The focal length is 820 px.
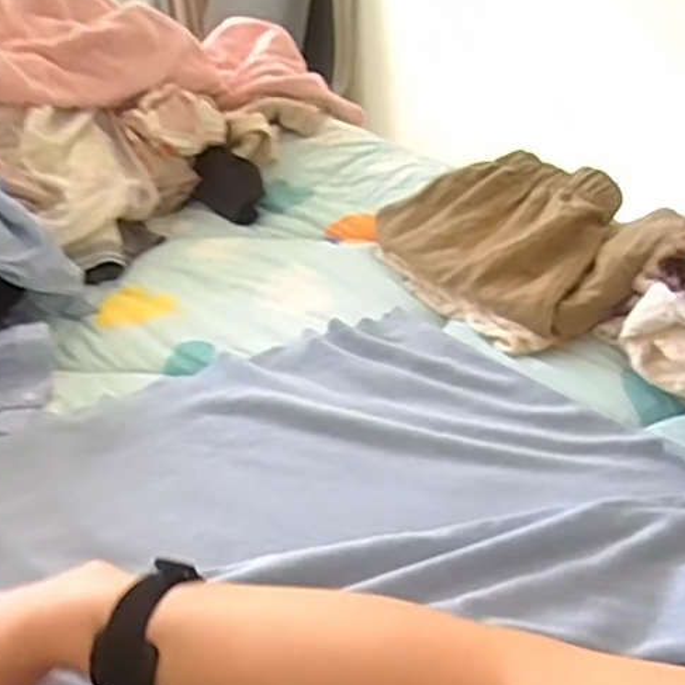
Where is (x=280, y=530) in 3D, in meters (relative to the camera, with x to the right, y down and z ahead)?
(-0.044, 0.135, 0.581)

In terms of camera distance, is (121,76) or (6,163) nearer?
(6,163)

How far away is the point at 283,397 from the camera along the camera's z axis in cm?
70.5

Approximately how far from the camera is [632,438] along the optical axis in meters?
0.623

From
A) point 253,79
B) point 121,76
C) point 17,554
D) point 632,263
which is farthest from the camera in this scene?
point 253,79

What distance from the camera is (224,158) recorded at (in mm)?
1088

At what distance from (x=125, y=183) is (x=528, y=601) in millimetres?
731

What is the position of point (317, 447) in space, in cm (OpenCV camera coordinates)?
(-2.0, 8.4, 65.1)

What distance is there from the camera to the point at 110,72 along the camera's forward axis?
3.487 ft

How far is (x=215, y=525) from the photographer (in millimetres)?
589

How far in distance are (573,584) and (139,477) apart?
33.0cm

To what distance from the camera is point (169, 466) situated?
25.27 inches

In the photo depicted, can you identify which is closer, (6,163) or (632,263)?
(632,263)

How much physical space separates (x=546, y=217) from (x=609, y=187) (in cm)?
8.3

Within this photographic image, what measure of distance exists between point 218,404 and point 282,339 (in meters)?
0.118

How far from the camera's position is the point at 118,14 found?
3.544 ft

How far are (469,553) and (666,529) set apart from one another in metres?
0.133

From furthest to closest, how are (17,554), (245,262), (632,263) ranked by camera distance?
(245,262) → (632,263) → (17,554)

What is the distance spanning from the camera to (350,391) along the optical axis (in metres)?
0.711

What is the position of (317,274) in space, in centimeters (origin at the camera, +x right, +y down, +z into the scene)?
(-2.8, -7.3, 90.9)

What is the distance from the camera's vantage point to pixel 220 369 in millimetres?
755

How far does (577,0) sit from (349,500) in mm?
1614

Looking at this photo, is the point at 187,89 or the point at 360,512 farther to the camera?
the point at 187,89
